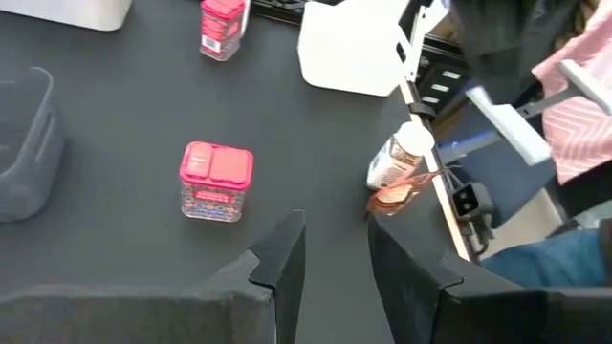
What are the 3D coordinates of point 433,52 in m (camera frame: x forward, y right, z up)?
(0.761, 0.309, 0.305)

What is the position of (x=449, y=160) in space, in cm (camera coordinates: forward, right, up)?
(93.5, 42.8, 4.6)

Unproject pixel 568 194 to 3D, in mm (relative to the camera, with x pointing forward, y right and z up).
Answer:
(1830, 1551, -114)

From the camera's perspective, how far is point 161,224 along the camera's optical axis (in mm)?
340

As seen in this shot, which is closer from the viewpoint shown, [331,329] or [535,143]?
[331,329]

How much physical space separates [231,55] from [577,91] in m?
1.24

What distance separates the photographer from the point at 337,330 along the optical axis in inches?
13.13

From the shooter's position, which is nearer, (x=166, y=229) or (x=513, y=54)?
(x=513, y=54)

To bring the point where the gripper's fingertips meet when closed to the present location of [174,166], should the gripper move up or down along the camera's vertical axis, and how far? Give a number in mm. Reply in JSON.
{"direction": "up", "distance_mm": 30}

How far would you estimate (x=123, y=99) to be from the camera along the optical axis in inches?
16.40

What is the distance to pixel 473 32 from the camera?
0.19m

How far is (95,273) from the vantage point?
0.969ft

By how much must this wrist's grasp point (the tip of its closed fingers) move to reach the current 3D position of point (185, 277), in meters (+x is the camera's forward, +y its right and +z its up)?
(0.208, -0.136, -0.086)

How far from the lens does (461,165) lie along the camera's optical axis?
99.3 centimetres

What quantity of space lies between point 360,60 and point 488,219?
331 mm

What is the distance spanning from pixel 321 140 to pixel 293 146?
0.166 ft

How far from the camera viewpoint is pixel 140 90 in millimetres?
434

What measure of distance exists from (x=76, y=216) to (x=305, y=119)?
326 mm

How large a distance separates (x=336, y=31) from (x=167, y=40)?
28.6cm

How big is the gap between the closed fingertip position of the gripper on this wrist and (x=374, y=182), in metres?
0.34

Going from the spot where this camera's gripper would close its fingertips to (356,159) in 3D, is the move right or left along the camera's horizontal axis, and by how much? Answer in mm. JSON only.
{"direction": "right", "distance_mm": 64}

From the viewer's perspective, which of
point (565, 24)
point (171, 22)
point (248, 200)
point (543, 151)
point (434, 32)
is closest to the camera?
point (248, 200)

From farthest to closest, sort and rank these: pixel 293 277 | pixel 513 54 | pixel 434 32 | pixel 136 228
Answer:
1. pixel 434 32
2. pixel 136 228
3. pixel 513 54
4. pixel 293 277

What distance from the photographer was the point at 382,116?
56.4 centimetres

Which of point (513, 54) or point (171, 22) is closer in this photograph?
point (513, 54)

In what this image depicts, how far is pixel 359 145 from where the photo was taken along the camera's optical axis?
0.50 meters

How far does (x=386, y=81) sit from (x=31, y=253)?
547 mm
